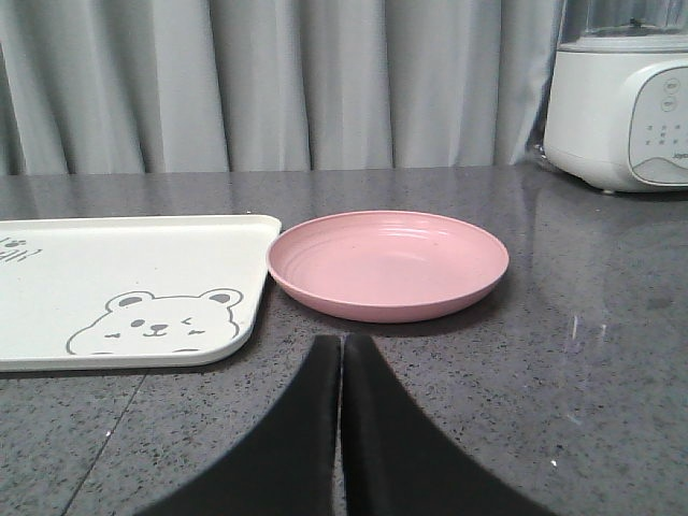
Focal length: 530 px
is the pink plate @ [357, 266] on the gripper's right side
Yes.
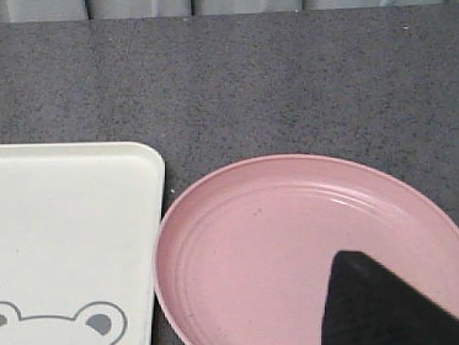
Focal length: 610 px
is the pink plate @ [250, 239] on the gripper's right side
Yes.
